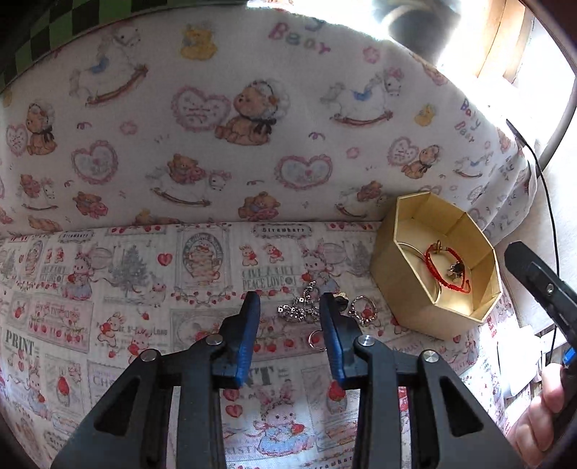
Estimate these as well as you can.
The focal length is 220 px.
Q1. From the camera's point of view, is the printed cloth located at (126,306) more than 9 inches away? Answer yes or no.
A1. No

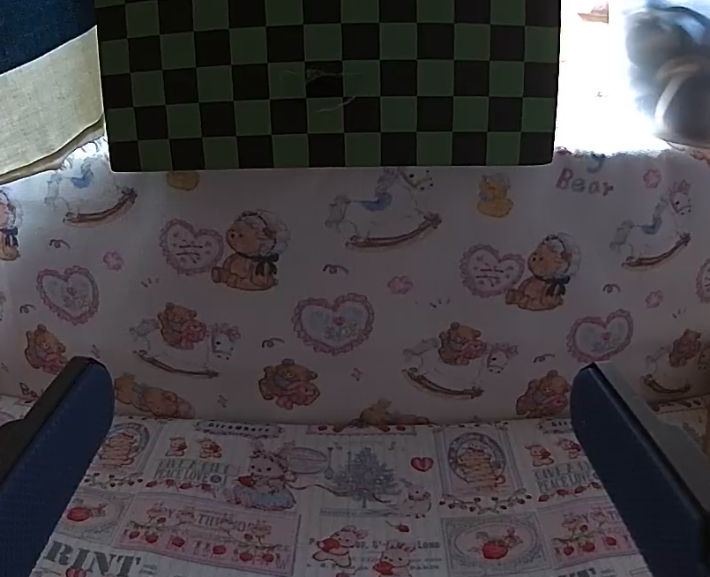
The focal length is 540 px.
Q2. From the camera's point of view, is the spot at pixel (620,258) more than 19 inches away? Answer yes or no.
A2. No

